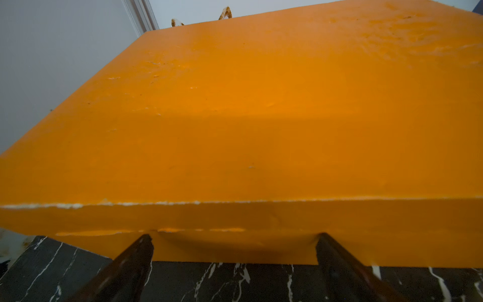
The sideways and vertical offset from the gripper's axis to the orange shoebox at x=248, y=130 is 0.6 cm to the right and 5.6 cm up.
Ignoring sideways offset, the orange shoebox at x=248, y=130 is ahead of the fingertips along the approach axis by 2.0 cm.
